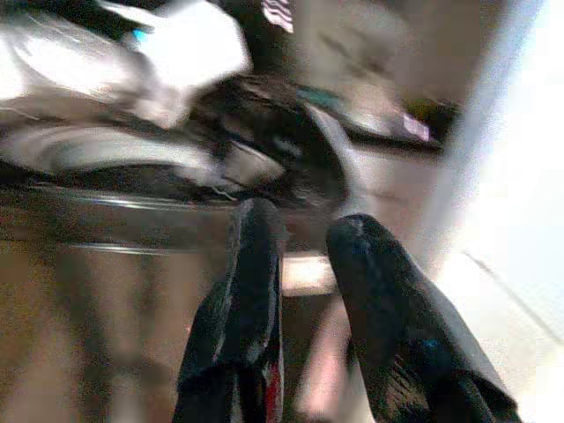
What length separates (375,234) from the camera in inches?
3.35

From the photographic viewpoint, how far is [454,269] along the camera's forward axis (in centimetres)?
35.7

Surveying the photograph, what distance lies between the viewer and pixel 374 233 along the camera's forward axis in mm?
86

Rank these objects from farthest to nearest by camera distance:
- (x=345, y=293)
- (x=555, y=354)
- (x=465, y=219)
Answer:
(x=465, y=219), (x=555, y=354), (x=345, y=293)

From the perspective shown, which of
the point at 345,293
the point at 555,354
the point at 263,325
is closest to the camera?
the point at 263,325

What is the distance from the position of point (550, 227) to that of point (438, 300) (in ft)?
0.871

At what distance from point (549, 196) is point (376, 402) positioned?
279 mm

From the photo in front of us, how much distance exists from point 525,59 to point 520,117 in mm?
48

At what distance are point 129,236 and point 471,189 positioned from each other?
34.5cm

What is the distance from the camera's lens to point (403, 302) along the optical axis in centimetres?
6.5

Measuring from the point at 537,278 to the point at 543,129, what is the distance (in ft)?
0.379

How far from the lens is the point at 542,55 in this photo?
27.8 centimetres

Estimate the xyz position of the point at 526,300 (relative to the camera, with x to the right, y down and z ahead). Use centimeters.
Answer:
(19.6, 7.3, 27.9)

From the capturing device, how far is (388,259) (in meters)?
0.075

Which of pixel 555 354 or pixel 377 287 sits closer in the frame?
pixel 377 287

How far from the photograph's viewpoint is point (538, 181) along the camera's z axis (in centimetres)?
27.7

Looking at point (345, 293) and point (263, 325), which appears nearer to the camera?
point (263, 325)

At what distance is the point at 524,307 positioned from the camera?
0.915 ft

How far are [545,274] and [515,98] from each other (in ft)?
0.480

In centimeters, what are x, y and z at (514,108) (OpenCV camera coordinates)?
(20.0, -8.3, 30.0)

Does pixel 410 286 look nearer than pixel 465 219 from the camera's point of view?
Yes

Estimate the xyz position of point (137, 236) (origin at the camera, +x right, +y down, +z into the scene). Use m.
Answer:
(-0.146, 0.031, 0.373)

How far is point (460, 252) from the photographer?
1.149 ft
